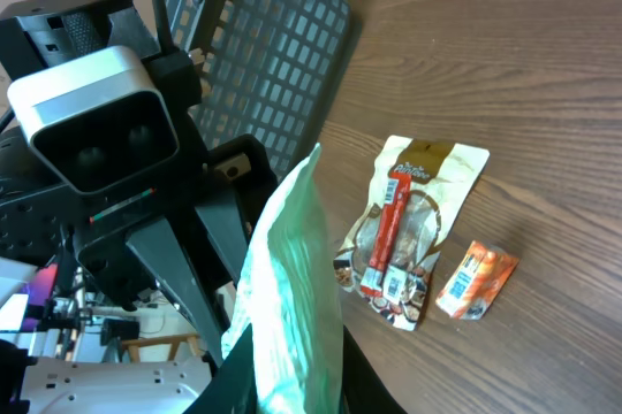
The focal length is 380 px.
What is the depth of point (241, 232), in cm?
15.9
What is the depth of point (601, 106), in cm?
33.4
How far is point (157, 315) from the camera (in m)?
3.267
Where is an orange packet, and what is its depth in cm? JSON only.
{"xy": [486, 266], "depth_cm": 33.7}
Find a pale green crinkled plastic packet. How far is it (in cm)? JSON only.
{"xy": [287, 303], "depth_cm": 7.2}
